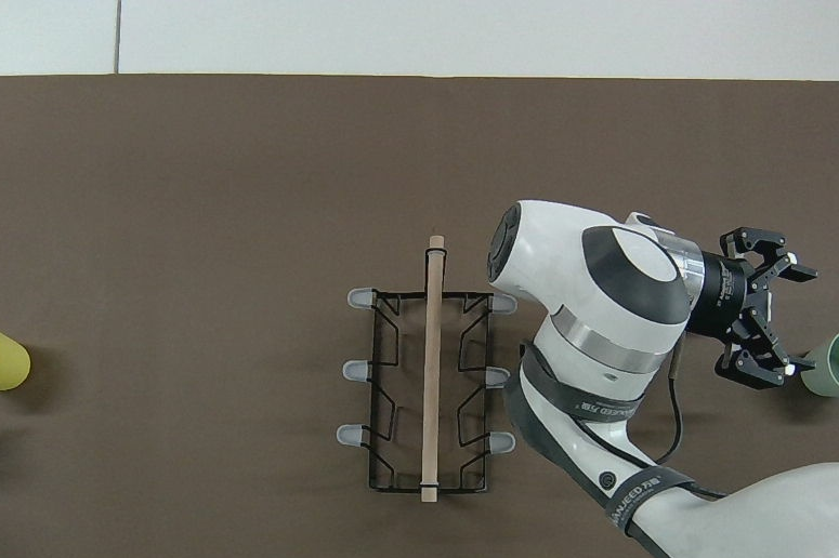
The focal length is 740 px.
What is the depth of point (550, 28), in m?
0.913
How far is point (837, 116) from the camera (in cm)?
88.9
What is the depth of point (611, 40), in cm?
91.2
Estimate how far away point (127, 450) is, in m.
0.845
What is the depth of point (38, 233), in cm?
87.8
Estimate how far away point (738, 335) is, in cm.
68.4
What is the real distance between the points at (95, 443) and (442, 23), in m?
0.653
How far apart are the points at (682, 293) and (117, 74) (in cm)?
73.8
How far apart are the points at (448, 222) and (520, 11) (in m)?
0.283
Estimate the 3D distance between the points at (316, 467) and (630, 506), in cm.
41.7
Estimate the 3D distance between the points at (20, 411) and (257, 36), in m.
0.532
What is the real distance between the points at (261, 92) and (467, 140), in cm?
25.4
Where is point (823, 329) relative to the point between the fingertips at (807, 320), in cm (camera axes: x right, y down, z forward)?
8.6, -0.2, 13.0
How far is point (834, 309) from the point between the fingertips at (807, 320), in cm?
17.7
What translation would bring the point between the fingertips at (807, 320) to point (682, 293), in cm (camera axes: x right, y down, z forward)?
-19.1, -0.2, -19.5
